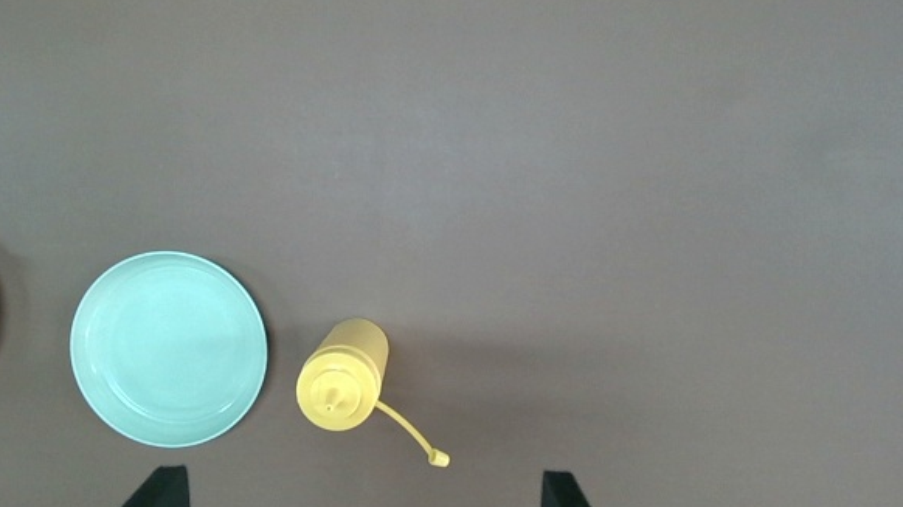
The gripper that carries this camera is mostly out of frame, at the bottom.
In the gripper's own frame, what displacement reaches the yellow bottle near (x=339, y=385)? 40 millimetres to the left / 60 millimetres down / 278 millimetres forward
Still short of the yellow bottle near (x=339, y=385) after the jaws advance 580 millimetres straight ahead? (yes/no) No
